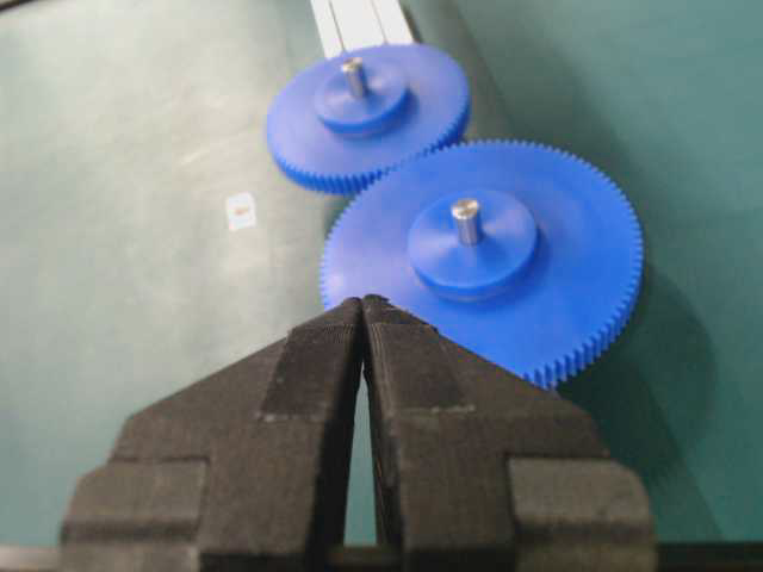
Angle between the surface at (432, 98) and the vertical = 89°
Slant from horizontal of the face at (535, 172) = 1°
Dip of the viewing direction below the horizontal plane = 50°
